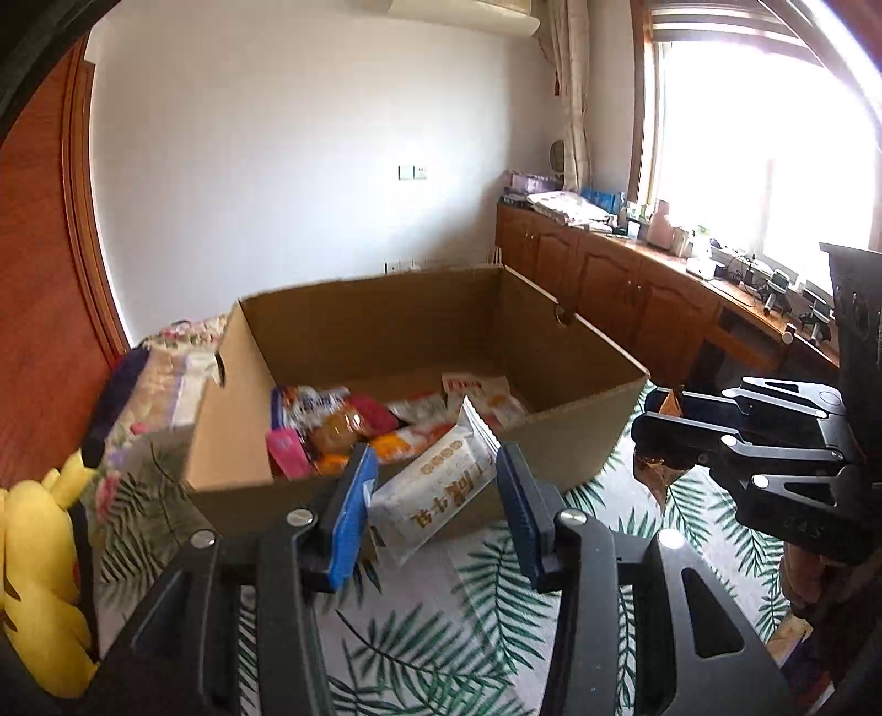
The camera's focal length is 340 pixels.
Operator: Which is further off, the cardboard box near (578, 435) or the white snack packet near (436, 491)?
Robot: cardboard box
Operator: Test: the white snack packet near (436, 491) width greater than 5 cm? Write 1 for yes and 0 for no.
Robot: 0
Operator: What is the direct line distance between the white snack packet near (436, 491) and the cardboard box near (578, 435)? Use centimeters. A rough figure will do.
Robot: 14
